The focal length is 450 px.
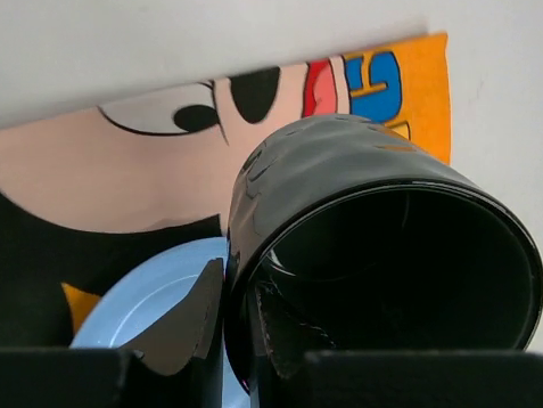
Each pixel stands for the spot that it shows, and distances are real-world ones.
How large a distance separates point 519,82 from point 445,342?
437mm

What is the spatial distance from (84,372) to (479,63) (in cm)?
49.6

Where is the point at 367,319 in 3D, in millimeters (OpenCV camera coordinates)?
(37, 45, 174)

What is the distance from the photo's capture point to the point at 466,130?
454mm

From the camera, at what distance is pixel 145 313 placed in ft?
0.92

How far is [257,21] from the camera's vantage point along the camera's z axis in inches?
12.10

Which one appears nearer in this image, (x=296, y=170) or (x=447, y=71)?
(x=296, y=170)

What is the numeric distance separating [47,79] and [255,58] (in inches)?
5.36

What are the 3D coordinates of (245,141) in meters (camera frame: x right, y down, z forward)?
(-0.019, -0.043, 0.311)

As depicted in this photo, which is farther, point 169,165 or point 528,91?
point 528,91

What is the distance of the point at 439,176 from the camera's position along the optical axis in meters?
0.11

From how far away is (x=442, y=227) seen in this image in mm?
166

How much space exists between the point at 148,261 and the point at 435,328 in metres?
0.16

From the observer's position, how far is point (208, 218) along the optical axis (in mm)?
302

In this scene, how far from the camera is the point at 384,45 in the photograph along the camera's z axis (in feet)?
1.23

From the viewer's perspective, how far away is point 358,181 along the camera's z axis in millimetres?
111

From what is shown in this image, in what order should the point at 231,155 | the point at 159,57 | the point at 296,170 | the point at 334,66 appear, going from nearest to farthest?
the point at 296,170, the point at 159,57, the point at 231,155, the point at 334,66
